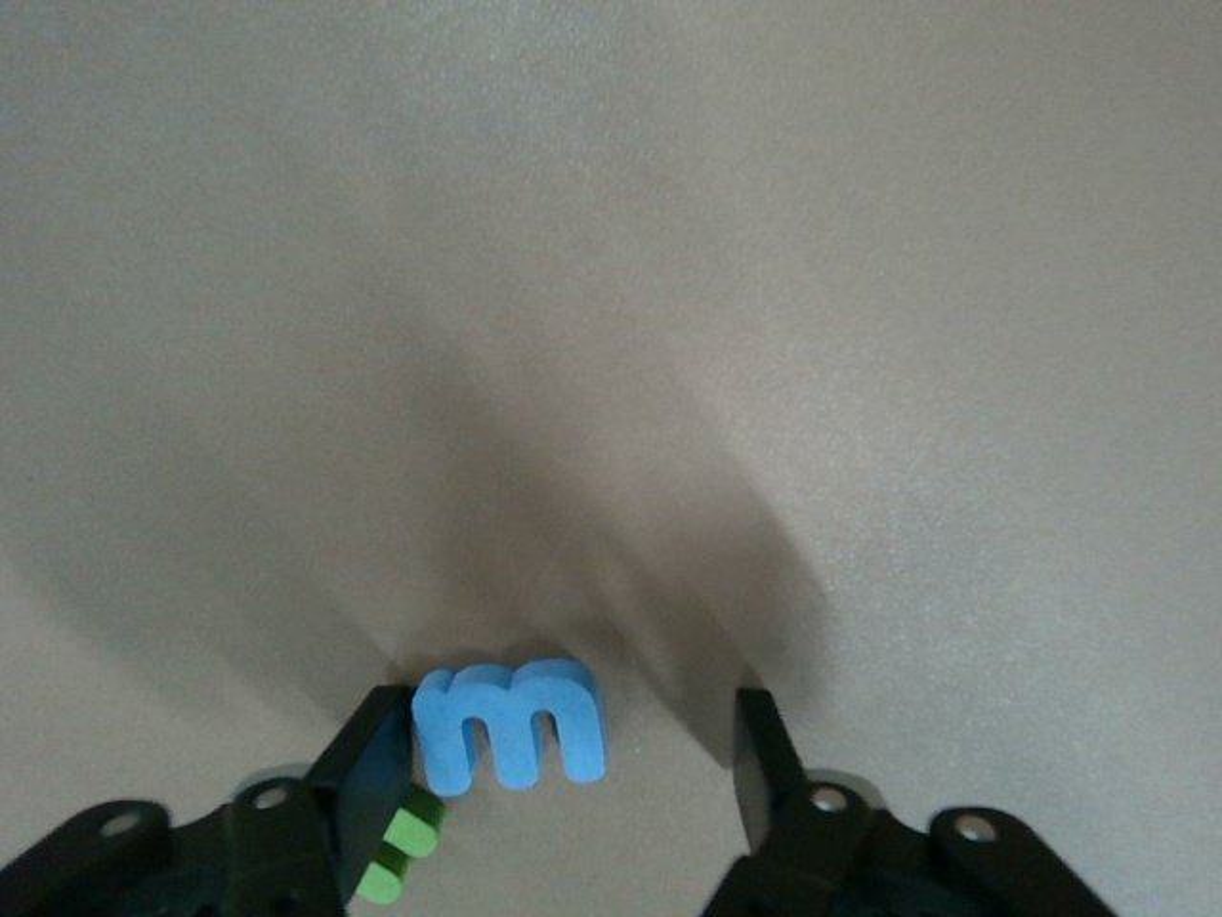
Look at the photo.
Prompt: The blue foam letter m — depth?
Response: The image puts the blue foam letter m at a depth of 14.2 centimetres.

